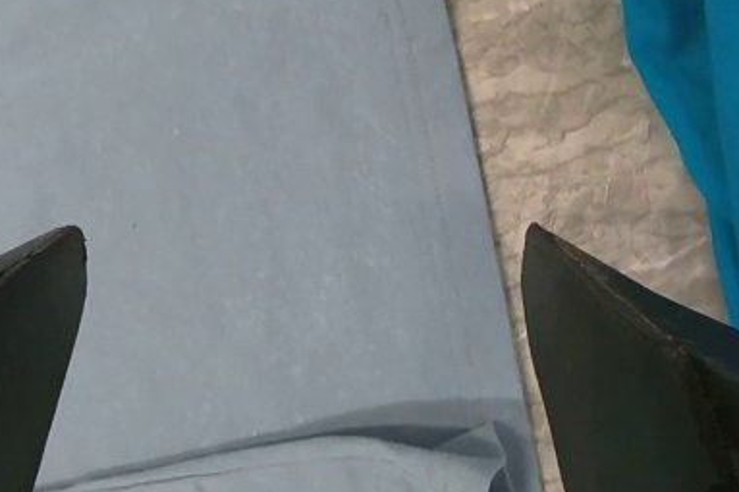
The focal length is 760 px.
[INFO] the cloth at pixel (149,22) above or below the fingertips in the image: above
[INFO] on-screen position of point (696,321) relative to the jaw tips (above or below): below
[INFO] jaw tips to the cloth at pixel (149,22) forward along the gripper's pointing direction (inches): 6.3
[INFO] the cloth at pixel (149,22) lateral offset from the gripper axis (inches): left: 2.7
